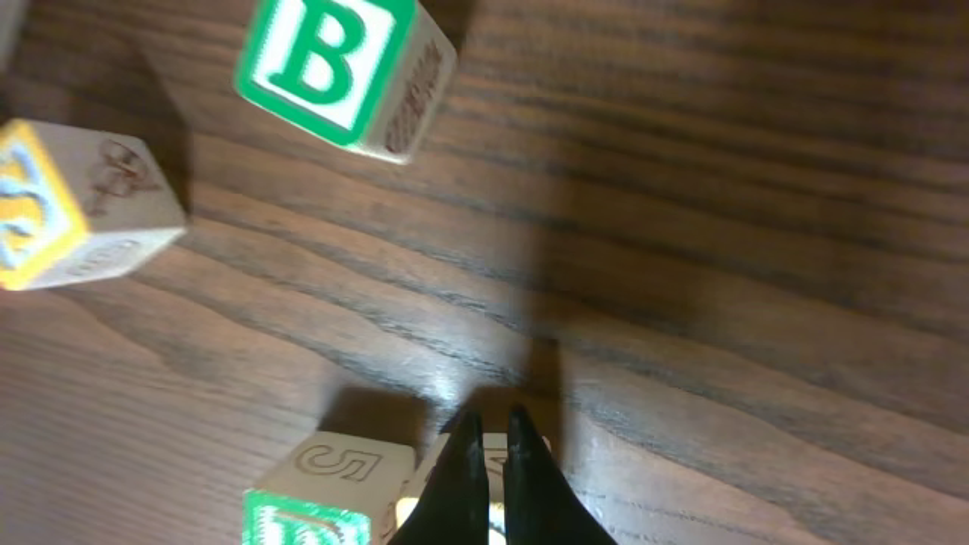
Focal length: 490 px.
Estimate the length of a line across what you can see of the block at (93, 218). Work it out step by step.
Actual span ~ 3.8 cm
Edges: (93, 130), (93, 279)
Span in the image = 279 - 130 = 149 px
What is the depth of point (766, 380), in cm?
11.1
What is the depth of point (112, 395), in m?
0.150
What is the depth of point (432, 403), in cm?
12.8
